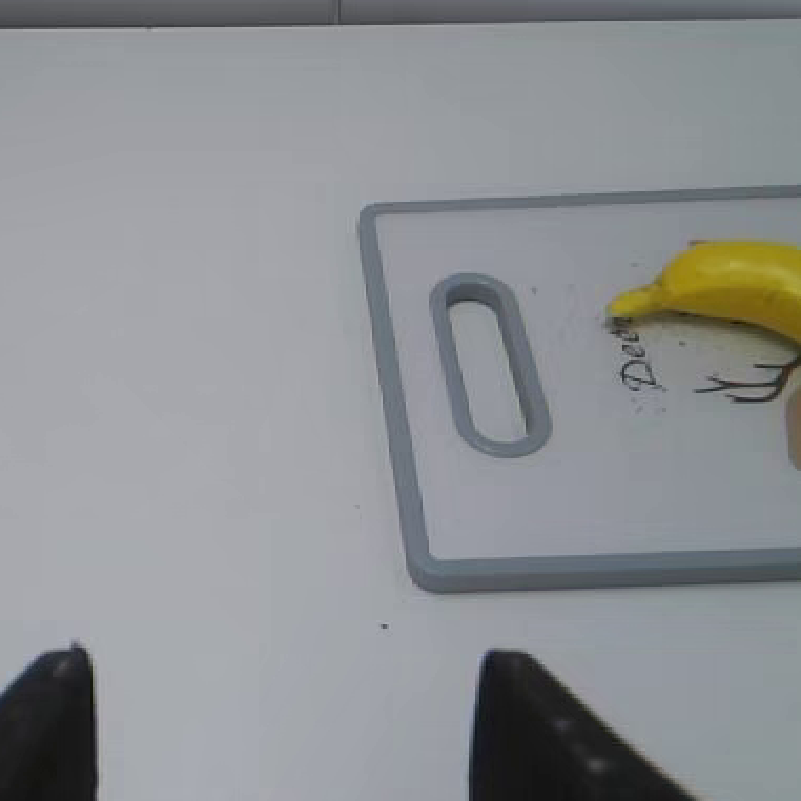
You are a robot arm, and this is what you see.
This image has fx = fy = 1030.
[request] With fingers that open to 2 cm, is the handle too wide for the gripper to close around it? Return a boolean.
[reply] True
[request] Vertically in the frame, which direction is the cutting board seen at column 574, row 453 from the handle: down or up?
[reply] Down.
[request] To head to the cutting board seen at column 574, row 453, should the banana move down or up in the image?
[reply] Down.
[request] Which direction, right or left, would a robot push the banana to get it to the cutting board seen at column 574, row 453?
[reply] Left.
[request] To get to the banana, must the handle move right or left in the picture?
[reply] Right.
